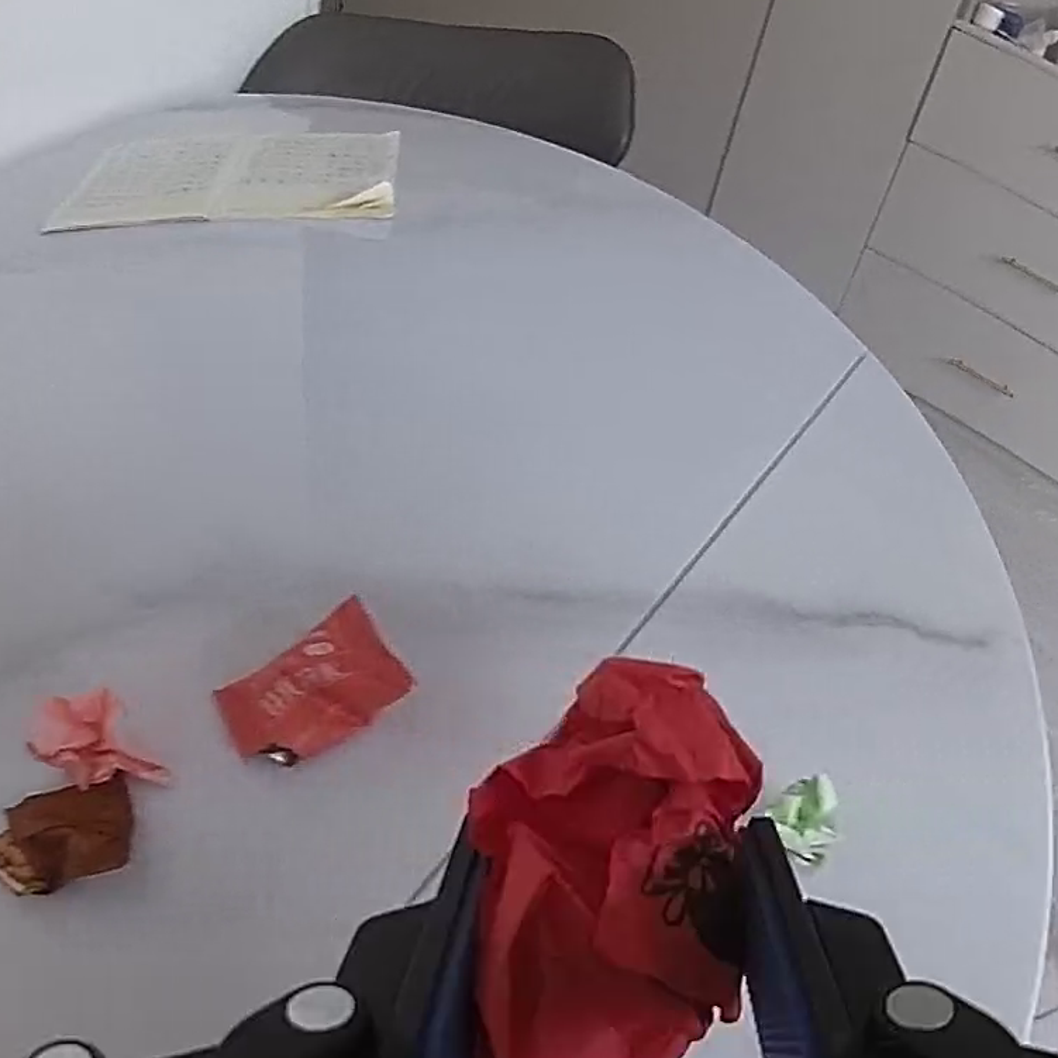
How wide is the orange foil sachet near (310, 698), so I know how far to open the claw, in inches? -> 1.7 in
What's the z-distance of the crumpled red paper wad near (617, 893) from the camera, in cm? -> 10.5 cm
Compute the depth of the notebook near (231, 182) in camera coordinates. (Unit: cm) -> 62.2 cm
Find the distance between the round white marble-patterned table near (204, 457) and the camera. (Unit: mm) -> 414 mm
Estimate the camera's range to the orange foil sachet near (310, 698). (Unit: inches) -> 12.7 in
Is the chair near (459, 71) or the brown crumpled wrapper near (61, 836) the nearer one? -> The brown crumpled wrapper
